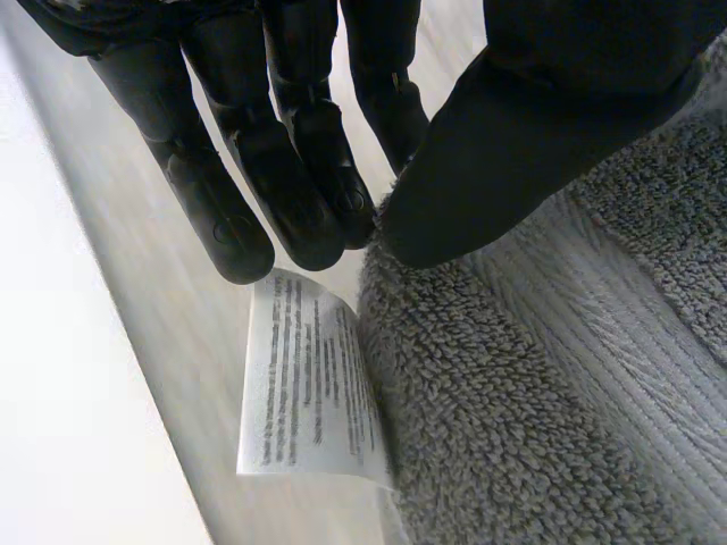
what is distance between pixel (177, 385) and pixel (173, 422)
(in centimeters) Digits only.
4.8
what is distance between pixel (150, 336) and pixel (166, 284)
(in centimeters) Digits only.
7.4
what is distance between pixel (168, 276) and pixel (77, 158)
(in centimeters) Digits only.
22.4
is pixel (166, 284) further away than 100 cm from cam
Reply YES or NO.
NO
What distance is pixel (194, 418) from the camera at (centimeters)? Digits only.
58.6
